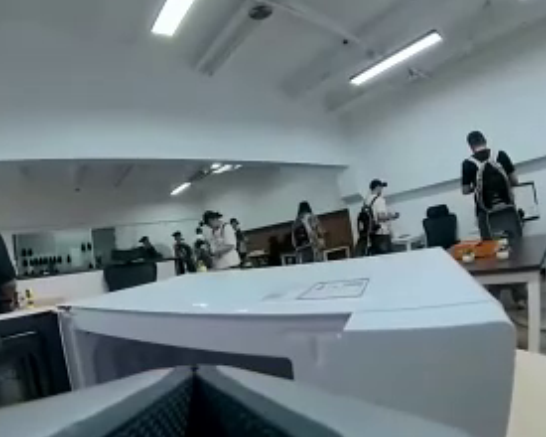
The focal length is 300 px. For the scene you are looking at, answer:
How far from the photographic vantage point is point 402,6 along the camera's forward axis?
10.236ft

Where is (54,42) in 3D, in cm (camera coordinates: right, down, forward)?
(-225.9, -194.8, 239.2)

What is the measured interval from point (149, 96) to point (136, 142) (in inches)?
24.47

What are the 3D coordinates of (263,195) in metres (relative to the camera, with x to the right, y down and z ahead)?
(-0.201, -0.480, 6.371)

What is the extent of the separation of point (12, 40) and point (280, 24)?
302.4cm

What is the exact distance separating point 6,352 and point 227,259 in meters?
3.431

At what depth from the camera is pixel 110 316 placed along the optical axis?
0.878 ft

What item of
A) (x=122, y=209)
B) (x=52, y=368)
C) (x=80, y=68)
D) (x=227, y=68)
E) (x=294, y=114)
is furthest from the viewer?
(x=122, y=209)

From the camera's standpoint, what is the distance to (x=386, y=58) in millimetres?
3233

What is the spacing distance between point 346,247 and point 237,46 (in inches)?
147.63

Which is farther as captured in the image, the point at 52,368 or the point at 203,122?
the point at 203,122

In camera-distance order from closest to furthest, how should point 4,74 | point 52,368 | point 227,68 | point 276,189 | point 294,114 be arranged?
point 52,368, point 4,74, point 227,68, point 294,114, point 276,189

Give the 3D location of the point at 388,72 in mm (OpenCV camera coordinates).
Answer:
(1787, -2142, 4271)

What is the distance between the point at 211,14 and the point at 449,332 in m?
3.552

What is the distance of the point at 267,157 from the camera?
4.081 m

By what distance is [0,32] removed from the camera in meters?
2.013

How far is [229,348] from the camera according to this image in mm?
210

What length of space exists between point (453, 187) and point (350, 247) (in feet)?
6.408

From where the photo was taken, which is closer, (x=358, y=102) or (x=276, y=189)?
(x=358, y=102)

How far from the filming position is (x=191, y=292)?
32.4 cm

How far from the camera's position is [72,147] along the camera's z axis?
2431 millimetres

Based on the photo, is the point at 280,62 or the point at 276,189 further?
the point at 276,189

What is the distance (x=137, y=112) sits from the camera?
116.44 inches
